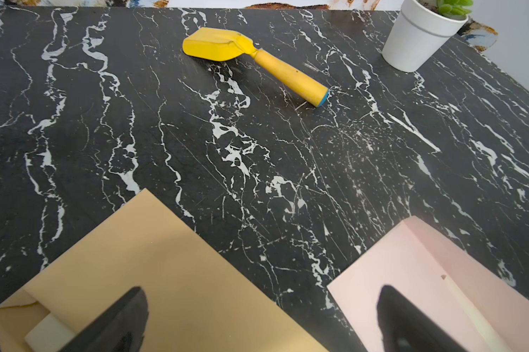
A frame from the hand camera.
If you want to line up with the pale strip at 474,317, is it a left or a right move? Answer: right
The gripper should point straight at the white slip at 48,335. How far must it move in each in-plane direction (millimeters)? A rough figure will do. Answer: left: 131mm / down: 64mm
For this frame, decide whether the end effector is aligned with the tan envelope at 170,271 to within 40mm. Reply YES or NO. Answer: NO
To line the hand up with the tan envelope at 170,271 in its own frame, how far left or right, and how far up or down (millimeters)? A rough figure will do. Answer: left: 69mm / down: 57mm
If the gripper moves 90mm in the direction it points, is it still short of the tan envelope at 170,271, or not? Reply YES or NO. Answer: NO
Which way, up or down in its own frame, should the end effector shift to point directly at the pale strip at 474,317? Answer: down
